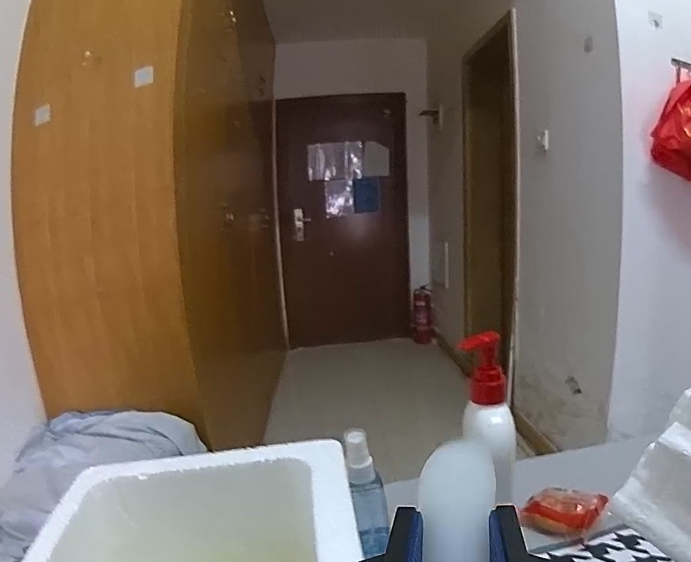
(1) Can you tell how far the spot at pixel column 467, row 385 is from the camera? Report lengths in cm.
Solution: 275.7 cm, roughly.
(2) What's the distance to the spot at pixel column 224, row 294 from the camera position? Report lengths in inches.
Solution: Roughly 72.6 in.
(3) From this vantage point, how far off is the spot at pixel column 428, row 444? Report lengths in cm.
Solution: 206.1 cm, roughly.
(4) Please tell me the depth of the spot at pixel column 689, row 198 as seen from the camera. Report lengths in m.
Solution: 1.211 m or so.
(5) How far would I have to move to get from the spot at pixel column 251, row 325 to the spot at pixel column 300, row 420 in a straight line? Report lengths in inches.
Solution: It comes to 22.9 in.
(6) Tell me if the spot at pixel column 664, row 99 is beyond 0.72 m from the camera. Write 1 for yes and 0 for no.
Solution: 1
